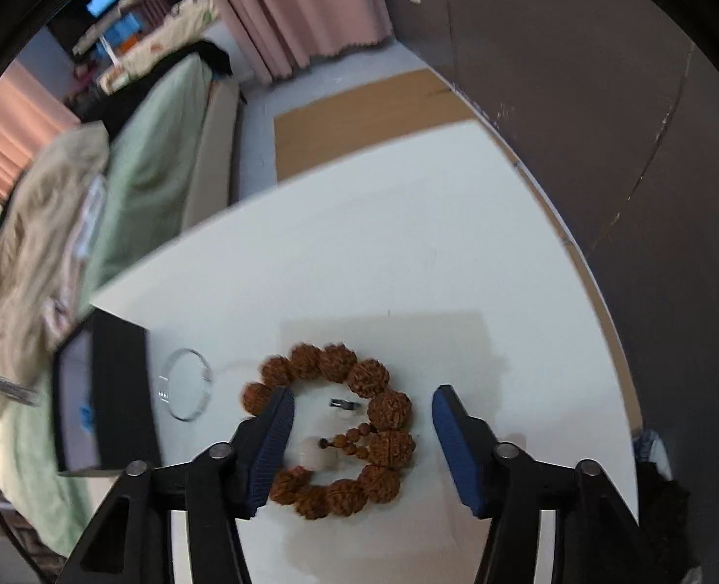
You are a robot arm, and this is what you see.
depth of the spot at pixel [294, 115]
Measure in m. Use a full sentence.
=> The z-distance from the camera to the spot at pixel [294, 115] is 1.032 metres.
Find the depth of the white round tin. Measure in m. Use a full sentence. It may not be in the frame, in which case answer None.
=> None
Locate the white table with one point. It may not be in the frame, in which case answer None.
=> [405, 253]
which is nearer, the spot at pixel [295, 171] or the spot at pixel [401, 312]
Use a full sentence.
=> Comparing the spot at pixel [295, 171] with the spot at pixel [401, 312], the nearer to the camera is the spot at pixel [401, 312].
